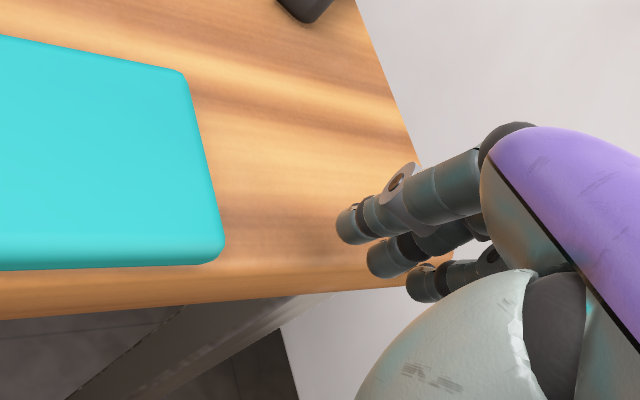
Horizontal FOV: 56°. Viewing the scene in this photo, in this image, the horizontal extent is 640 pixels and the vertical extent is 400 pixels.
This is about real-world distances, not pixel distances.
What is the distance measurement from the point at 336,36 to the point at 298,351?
500 millimetres

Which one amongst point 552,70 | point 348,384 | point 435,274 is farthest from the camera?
point 348,384

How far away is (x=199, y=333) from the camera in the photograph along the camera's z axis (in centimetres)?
36.5

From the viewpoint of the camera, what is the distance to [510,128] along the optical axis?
0.129 m

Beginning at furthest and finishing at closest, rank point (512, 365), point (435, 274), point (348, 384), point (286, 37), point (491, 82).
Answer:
point (348, 384), point (491, 82), point (286, 37), point (435, 274), point (512, 365)

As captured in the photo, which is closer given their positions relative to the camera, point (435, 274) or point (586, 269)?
point (586, 269)

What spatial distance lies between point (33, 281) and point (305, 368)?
23.12 inches

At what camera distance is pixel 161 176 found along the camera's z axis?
17.6 cm

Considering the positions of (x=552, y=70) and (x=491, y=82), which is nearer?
(x=552, y=70)

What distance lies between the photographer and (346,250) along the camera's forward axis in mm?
233

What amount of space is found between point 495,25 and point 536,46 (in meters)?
0.048

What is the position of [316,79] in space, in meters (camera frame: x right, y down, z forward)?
(-0.002, -0.055, 0.275)

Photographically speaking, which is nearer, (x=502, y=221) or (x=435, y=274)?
(x=502, y=221)

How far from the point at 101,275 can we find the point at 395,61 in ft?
1.658

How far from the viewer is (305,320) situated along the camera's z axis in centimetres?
71.9

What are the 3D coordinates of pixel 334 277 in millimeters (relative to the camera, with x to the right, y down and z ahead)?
(6, 31, 242)

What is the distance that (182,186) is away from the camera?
17.9 cm

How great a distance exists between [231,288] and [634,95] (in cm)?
36.9

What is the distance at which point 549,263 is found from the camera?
0.087m

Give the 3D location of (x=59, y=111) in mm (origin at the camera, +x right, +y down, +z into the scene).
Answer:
(-72, -24, 166)

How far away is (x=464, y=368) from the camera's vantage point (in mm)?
80

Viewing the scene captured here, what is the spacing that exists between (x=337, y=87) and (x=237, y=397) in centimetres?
90.5

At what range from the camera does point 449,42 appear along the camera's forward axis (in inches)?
22.65
